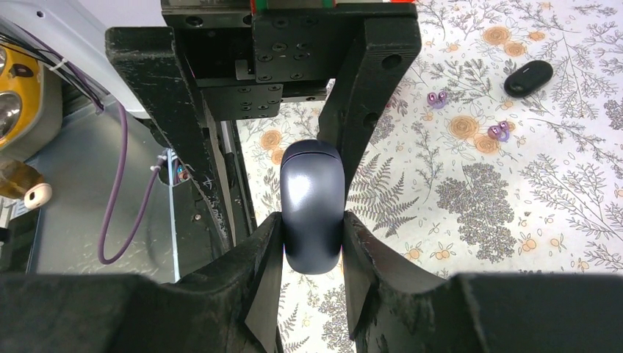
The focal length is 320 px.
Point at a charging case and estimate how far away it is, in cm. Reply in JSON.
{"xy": [311, 198], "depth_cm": 12.3}
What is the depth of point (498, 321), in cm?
3.0
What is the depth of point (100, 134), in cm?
69.3
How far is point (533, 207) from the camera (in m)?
0.39
